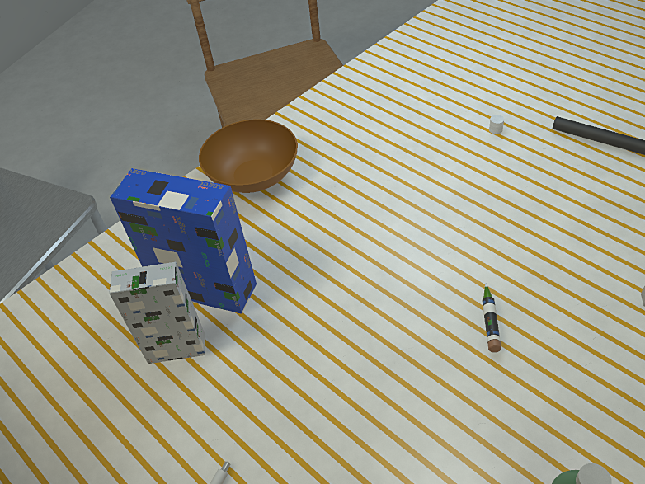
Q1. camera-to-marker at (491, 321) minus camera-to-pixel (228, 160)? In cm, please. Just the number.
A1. -30.3

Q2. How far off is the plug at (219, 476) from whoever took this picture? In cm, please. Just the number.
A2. 84.3

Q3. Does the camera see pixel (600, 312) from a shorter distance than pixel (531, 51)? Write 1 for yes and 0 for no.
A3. 1

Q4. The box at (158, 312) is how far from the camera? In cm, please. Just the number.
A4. 89.2

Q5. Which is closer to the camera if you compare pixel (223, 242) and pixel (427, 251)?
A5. pixel (223, 242)

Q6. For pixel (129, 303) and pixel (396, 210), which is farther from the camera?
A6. pixel (396, 210)

